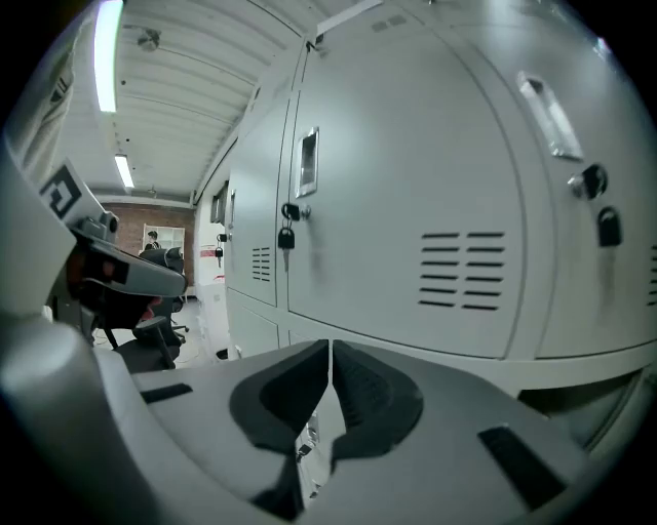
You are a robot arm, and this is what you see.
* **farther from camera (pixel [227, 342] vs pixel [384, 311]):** Pixel [227, 342].
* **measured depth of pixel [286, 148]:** 22.6 centimetres.
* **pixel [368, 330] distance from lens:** 15.1 centimetres.
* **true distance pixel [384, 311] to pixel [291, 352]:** 9.3 centimetres.
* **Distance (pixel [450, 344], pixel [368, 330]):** 7.9 centimetres.
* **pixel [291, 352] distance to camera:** 9.1 centimetres.
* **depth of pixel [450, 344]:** 10.5 centimetres.
